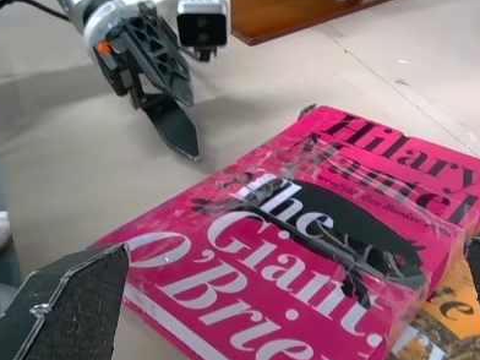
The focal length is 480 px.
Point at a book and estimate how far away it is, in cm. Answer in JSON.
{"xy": [292, 265], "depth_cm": 27.0}
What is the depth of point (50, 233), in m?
0.351
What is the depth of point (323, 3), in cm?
61.6
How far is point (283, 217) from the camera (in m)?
0.300
